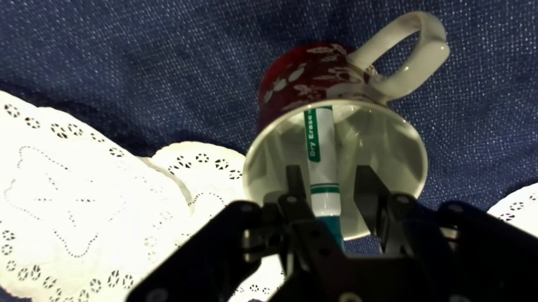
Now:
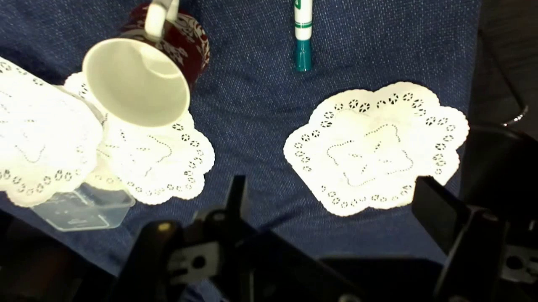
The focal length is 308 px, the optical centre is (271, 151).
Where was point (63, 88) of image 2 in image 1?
[149, 161]
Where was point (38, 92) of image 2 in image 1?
[108, 165]
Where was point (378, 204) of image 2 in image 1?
out of view
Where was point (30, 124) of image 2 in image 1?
[83, 205]
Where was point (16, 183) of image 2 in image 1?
[48, 288]
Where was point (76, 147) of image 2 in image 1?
[145, 238]
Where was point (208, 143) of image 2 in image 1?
hidden
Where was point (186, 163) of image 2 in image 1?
hidden
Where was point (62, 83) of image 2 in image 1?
[149, 154]
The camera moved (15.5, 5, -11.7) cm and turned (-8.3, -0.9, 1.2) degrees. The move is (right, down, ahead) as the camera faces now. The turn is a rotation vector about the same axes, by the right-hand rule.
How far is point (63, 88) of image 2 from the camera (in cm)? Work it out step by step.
In image 1: (149, 161)
Lens distortion: small
With the camera's turn undone = (149, 161) rotated by (8.3, 0.9, -1.2) degrees = (154, 119)
Parallax in x = 154 - 63 = 91 px
Pixels from centre = 154 - 271 = -117 px
Depth = (focal length * move right - pixels from centre * move ahead) / parallax = (308 * 15.5 - (-117) * (-11.7)) / 91 = (4774 - 1368.9) / 91 = 3405.1 / 91 = 37.4 cm
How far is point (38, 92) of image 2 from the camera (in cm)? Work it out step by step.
In image 1: (108, 165)
Lens distortion: small
With the camera's turn undone = (108, 165) rotated by (8.3, 0.9, -1.2) degrees = (114, 124)
Parallax in x = 114 - 38 = 76 px
Pixels from centre = 114 - 271 = -157 px
Depth = (focal length * move right - pixels from centre * move ahead) / parallax = (308 * 15.5 - (-157) * (-11.7)) / 76 = (4774 - 1836.9) / 76 = 2937.1 / 76 = 38.6 cm
